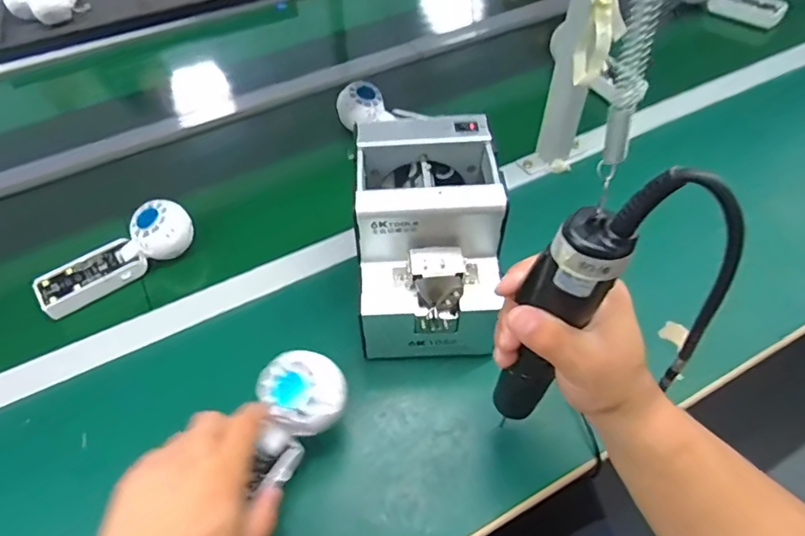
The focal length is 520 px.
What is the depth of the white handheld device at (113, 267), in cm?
56.2
